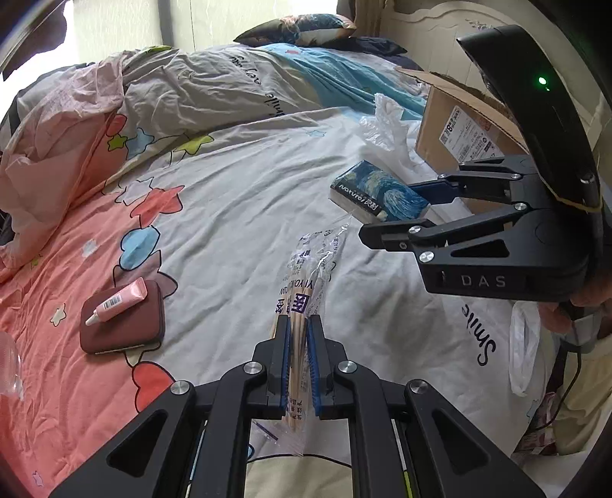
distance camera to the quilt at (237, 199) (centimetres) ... 26
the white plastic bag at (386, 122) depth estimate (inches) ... 10
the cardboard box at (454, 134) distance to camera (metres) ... 0.25
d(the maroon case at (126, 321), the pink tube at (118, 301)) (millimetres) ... 20
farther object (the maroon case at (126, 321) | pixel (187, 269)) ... pixel (187, 269)
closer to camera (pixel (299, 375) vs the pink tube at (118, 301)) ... pixel (299, 375)
